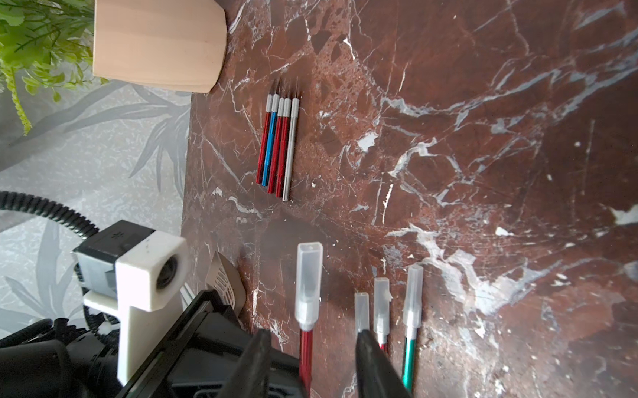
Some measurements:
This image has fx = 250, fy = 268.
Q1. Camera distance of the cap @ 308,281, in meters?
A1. approx. 0.120 m

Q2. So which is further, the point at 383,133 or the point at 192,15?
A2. the point at 192,15

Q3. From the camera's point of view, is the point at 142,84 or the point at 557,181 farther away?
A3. the point at 142,84

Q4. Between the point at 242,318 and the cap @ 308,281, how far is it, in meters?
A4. approx. 0.326 m

